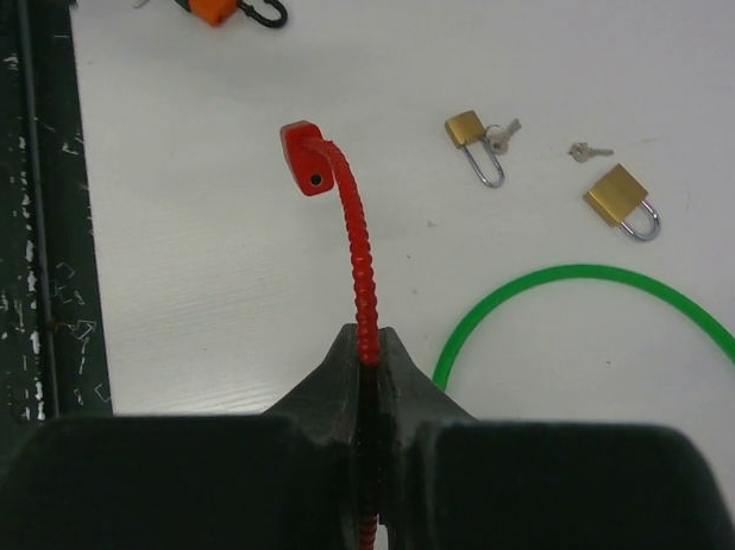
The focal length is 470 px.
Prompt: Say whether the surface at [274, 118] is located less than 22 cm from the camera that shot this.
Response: No

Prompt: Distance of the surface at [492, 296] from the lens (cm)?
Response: Approximately 37.9 cm.

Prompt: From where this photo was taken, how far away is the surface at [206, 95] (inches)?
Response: The surface at [206, 95] sits about 15.9 in away.

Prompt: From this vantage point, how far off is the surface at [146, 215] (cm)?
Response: Looks like 37.0 cm.

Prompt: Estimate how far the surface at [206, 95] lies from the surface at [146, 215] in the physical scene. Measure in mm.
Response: 119 mm

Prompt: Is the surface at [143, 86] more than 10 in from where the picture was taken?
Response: Yes

